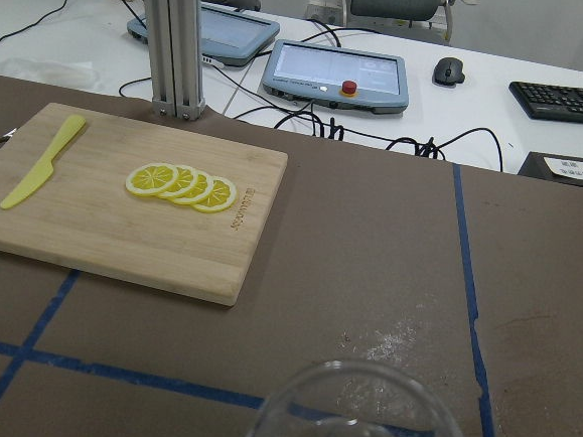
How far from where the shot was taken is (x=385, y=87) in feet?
3.143

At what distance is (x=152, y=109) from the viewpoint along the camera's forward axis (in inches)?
26.03

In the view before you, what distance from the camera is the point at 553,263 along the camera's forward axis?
0.538m

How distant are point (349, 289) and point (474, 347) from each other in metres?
0.132

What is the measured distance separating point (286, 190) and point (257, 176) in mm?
41

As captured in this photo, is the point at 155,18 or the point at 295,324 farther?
the point at 155,18

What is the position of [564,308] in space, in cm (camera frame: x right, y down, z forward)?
(29.2, 9.7, 49.1)

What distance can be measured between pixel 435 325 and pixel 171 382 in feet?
0.830

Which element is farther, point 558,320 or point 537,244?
point 537,244

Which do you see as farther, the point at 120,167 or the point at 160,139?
the point at 160,139

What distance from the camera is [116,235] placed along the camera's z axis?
1.564 ft

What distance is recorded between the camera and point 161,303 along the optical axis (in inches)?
17.50

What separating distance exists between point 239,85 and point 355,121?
255mm

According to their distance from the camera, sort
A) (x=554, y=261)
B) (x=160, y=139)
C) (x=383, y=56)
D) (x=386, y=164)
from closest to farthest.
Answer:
1. (x=554, y=261)
2. (x=160, y=139)
3. (x=386, y=164)
4. (x=383, y=56)

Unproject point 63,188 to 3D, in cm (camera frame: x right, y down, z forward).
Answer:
(-24.9, -3.3, 51.6)

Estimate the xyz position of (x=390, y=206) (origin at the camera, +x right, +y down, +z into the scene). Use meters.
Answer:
(0.123, -0.015, 0.579)

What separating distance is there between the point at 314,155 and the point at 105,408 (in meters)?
0.398

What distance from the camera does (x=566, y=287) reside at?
0.512 metres

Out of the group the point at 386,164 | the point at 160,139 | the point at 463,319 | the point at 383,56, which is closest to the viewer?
the point at 463,319

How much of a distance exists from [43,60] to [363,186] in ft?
2.144

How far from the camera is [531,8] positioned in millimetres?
2232

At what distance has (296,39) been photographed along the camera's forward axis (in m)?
1.130

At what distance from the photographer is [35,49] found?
3.218ft
